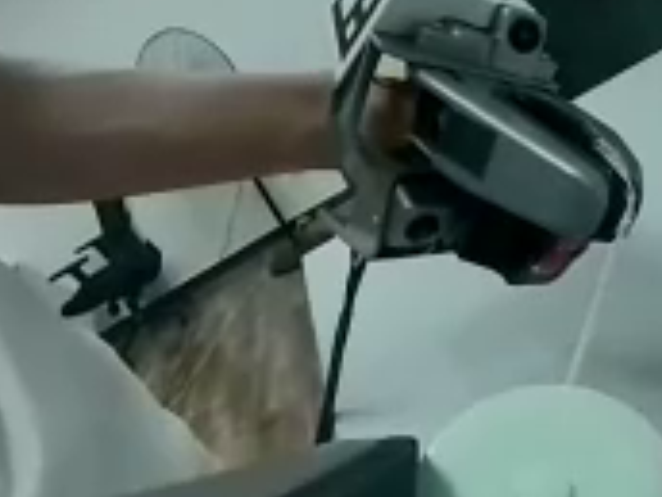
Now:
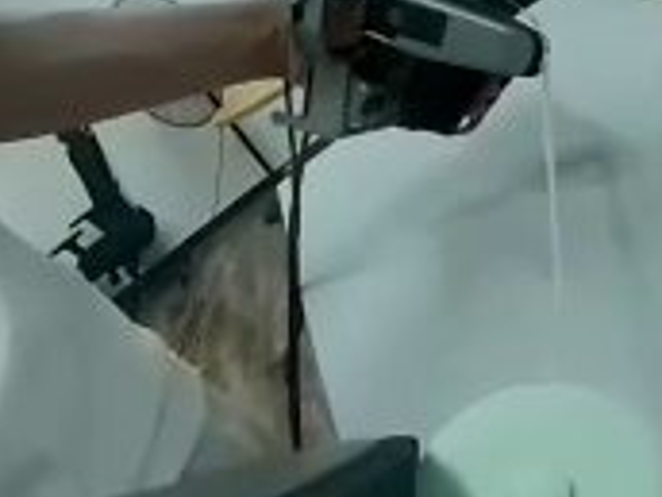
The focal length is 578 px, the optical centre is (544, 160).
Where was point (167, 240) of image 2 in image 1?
[171, 278]
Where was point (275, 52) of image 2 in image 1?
[328, 143]
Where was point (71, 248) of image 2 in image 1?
[74, 273]
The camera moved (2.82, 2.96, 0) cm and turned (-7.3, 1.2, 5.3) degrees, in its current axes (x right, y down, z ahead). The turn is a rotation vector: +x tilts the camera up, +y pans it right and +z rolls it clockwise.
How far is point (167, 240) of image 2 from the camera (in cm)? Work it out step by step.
Same point in image 1: (171, 278)
Lens distortion: too large to triangulate
Estimated depth ≈ 317.5 cm
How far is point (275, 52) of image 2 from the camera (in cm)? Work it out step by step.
Same point in image 1: (328, 143)
Lens distortion: too large to triangulate
Estimated depth ≈ 36.5 cm
